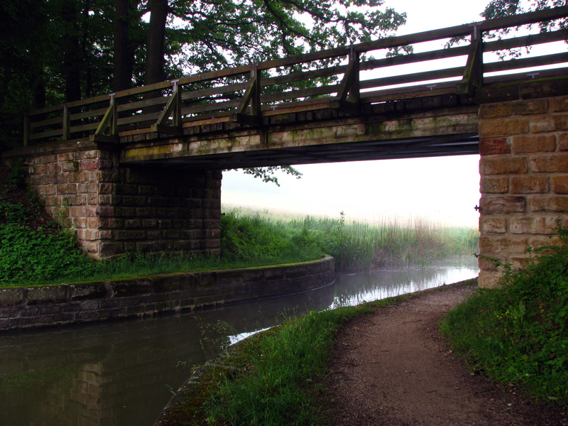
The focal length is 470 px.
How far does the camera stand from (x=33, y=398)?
521cm

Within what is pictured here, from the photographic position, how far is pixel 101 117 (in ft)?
52.7

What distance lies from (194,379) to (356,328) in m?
2.57

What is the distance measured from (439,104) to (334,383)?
4249mm

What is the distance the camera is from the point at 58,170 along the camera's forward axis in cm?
1118

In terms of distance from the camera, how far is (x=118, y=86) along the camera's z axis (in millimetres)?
13570

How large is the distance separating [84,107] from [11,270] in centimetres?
882

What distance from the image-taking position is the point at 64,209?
1094cm

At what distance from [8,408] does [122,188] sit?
6.34 m

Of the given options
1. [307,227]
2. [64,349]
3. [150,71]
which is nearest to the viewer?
[64,349]

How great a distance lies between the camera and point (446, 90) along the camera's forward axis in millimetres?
7090

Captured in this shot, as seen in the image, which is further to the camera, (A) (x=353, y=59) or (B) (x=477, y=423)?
(A) (x=353, y=59)

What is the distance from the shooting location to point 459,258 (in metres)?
19.0

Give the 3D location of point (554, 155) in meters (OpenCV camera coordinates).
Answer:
(3.18, -0.68, 5.53)

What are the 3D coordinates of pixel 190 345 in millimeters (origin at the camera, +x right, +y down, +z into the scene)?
(-1443, 2046, 7262)

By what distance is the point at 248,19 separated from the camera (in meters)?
15.9

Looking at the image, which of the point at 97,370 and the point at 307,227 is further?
the point at 307,227

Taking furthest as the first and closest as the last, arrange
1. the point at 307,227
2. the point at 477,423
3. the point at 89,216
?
the point at 307,227
the point at 89,216
the point at 477,423

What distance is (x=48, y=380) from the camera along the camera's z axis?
5848 mm

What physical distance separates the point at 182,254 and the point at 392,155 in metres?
5.73

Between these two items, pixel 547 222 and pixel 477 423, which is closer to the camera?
pixel 477 423

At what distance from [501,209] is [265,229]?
37.2 feet

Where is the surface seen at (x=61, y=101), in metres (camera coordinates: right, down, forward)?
(-7.81, -3.90, 16.50)
